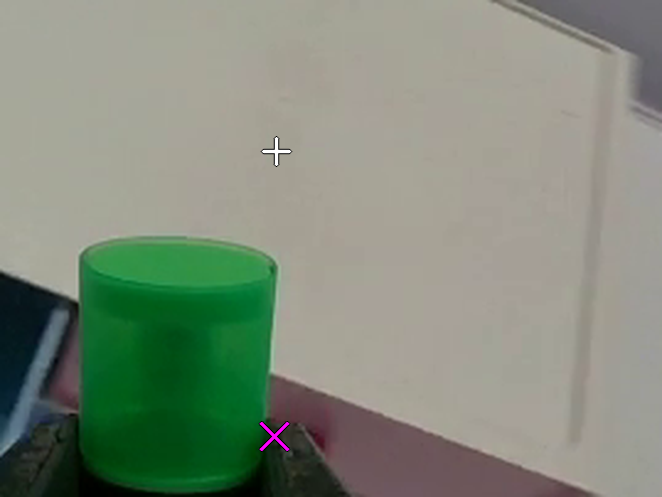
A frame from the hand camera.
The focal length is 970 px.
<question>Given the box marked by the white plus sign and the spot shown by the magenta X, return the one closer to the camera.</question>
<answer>the spot shown by the magenta X</answer>
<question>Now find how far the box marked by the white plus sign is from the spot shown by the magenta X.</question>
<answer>162mm</answer>
